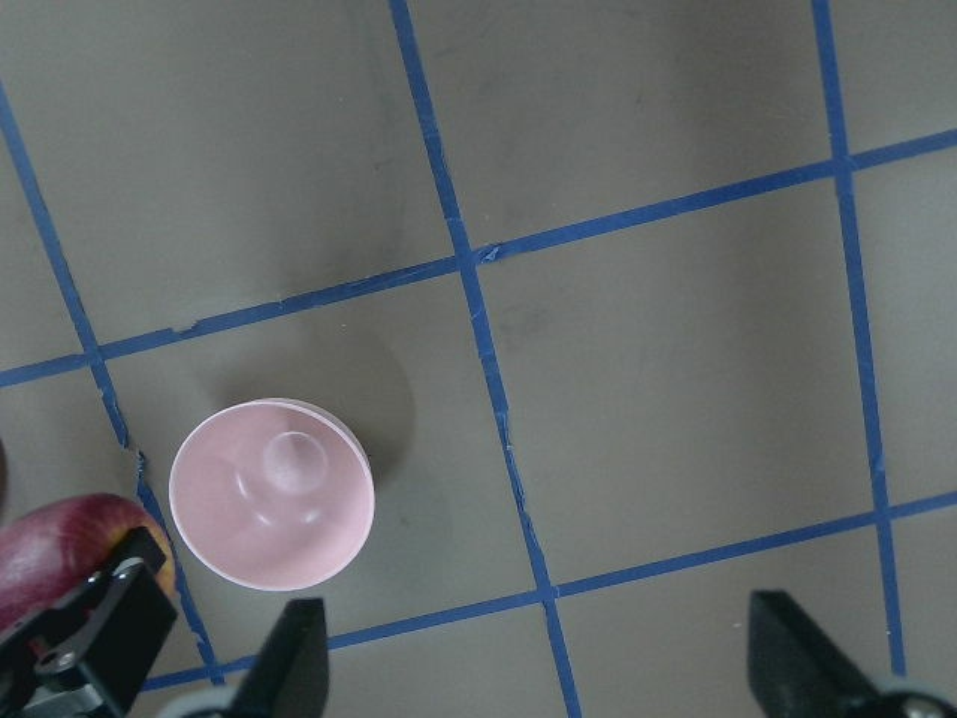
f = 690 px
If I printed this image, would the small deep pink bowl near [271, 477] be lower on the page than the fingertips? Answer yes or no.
No.
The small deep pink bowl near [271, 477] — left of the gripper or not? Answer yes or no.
yes
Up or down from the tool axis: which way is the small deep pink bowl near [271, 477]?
Go down.
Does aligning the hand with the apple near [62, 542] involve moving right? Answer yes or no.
no
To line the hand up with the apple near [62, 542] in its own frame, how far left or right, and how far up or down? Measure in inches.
It's 7.4 inches to the left and 1.2 inches down.
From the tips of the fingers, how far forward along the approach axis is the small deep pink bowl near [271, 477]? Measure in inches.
Around 11.7 inches to go.
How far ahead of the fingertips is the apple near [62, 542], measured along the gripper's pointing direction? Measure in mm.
It's 124 millimetres.
